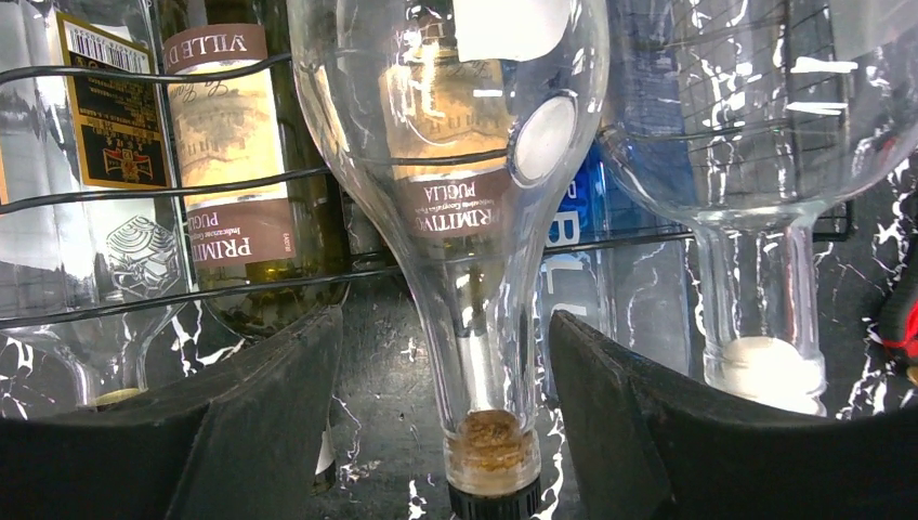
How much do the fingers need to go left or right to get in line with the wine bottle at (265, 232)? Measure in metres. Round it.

0.08 left

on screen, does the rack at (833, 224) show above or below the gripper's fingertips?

above

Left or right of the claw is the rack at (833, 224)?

right

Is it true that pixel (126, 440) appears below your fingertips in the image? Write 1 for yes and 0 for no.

1

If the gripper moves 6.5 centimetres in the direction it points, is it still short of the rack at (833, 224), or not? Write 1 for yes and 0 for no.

1

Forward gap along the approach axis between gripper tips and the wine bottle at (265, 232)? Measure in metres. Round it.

0.06

